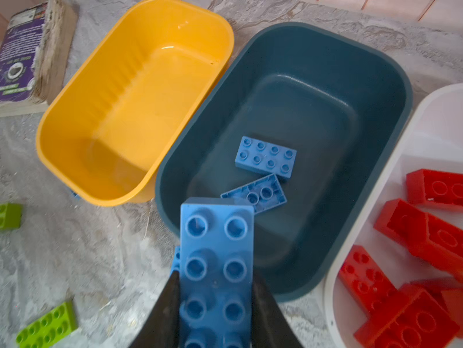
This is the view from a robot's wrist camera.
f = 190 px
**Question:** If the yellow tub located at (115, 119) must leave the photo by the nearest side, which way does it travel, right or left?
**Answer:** left

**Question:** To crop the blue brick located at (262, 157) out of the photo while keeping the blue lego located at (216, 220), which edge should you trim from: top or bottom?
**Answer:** top

